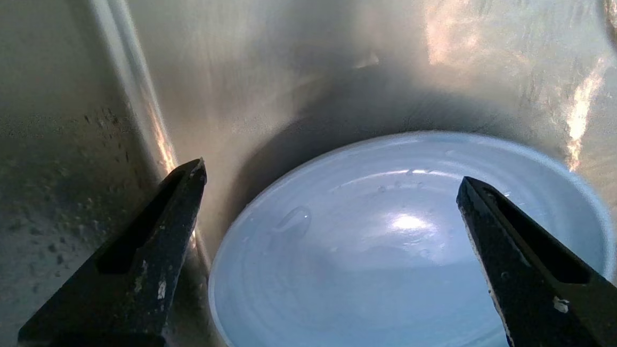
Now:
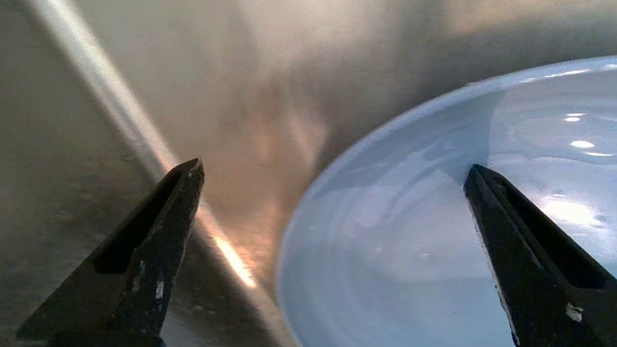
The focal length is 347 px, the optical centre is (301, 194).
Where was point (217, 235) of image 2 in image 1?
hidden
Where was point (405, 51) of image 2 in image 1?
[383, 99]
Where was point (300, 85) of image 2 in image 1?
[303, 102]
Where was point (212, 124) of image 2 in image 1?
[216, 114]
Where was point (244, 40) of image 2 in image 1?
[271, 58]
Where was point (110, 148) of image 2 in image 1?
[108, 114]
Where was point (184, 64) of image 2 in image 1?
[211, 59]
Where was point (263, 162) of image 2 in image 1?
[250, 155]
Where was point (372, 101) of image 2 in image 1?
[351, 127]
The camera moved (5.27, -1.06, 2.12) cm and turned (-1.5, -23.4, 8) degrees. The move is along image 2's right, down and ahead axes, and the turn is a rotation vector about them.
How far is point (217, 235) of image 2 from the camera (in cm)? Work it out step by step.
In image 1: hidden, so can't triangulate
Depth by eye ~ 15.6 cm
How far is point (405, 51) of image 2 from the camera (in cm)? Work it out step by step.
In image 1: (383, 99)
Lens distortion: small
Without the rotation = (383, 99) rotated by (1.5, 23.4, -8) degrees = (541, 44)
Shift in x = 541 - 405 = 136 px
Pixels from centre = 541 - 301 = 240 px
Depth = (focal length * move right - pixels from centre * move ahead) / shift = (347 * 5.27 - 240 * 2.12) / 136 = (1828.69 - 508.8) / 136 = 1319.89 / 136 = 9.7 cm
